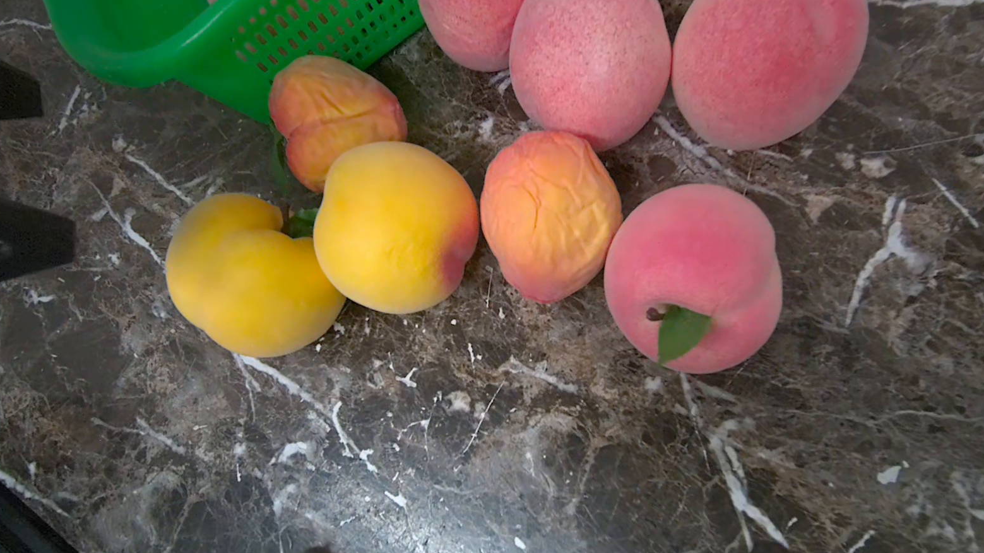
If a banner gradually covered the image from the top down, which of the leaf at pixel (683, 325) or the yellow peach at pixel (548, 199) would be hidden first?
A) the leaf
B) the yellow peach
B
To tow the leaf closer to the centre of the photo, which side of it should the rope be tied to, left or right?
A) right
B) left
B
